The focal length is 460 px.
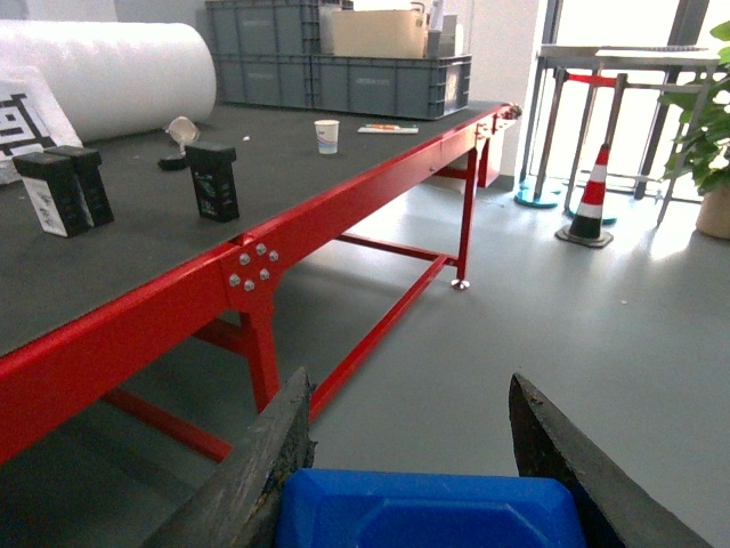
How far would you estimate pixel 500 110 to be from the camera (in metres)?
2.15

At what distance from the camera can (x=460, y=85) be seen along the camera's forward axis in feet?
6.55

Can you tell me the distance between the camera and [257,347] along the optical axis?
0.82m

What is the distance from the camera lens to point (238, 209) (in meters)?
0.86

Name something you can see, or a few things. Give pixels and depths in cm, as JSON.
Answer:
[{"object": "paper cup", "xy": [327, 136], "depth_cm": 128.3}]

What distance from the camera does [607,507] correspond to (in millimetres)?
62

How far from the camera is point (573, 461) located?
0.227ft

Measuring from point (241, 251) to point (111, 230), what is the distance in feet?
0.81

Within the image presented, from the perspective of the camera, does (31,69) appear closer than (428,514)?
No

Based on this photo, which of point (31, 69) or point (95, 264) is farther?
point (31, 69)

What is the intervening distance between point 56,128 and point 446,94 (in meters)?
1.38

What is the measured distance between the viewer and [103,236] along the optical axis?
0.75m

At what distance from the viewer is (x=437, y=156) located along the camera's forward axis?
1.50 metres

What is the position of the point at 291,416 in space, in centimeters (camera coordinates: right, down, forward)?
(-1.3, 2.2, 7.6)

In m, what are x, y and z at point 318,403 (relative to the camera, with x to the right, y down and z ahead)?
(-0.160, 0.351, 1.360)

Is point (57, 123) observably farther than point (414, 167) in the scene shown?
No

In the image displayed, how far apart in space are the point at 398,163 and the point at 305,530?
4.021ft
